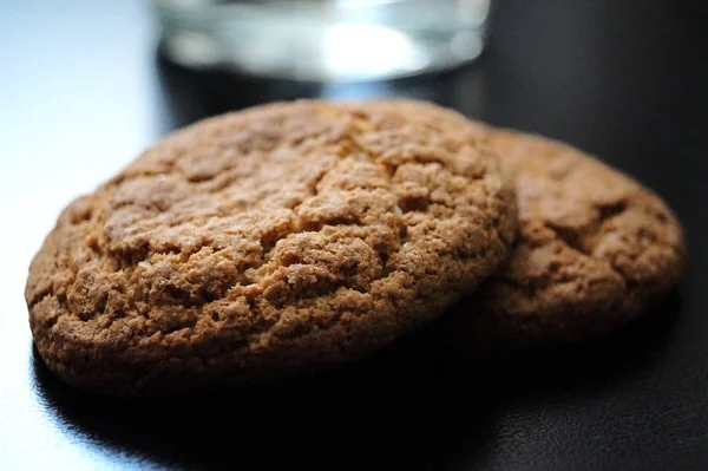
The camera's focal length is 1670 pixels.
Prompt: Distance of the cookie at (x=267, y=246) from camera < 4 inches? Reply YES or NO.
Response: NO

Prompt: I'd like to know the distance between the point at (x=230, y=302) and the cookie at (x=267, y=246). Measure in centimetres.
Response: About 1.1 centimetres, straight-line.

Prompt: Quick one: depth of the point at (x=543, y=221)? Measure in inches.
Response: It's 9.8 inches away.

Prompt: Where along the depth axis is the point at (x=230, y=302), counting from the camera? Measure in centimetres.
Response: Estimated at 22.3 centimetres.

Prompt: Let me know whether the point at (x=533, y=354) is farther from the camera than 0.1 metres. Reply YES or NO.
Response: YES

